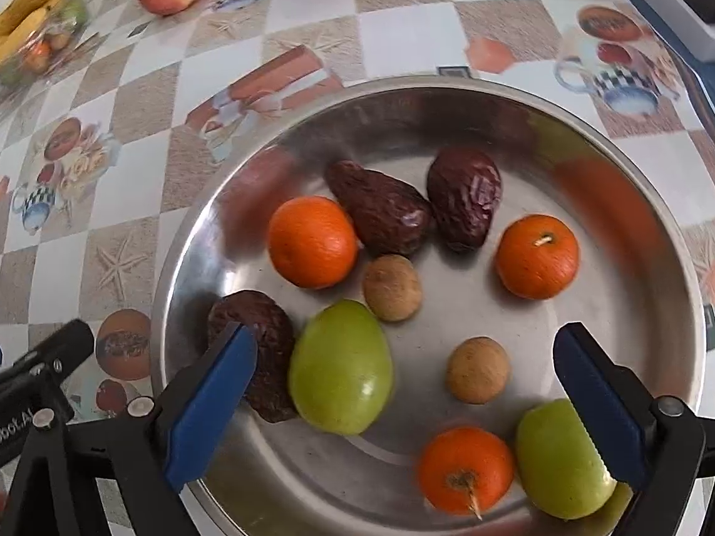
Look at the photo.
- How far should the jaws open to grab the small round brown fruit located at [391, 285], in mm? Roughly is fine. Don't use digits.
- twenty-four millimetres
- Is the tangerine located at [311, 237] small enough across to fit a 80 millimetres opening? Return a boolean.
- true
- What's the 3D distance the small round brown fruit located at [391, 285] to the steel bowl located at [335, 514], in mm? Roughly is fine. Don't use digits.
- one hundred eight millimetres
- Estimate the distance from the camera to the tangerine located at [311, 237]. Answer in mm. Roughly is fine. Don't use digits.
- one hundred fifty millimetres
